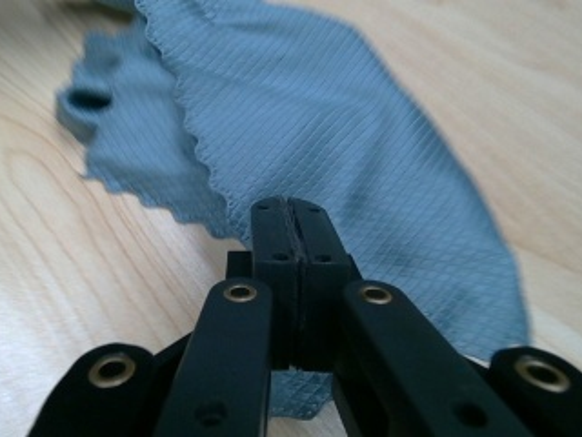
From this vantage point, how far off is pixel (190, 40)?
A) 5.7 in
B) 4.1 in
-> A) 5.7 in
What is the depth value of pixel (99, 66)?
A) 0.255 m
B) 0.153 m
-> B) 0.153 m
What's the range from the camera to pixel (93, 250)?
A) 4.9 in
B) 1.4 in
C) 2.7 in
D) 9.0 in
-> A) 4.9 in
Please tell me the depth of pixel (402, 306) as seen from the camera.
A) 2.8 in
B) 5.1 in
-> A) 2.8 in
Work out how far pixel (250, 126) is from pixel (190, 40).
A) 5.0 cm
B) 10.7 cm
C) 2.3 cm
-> A) 5.0 cm
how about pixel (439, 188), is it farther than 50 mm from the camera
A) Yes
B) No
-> A) Yes
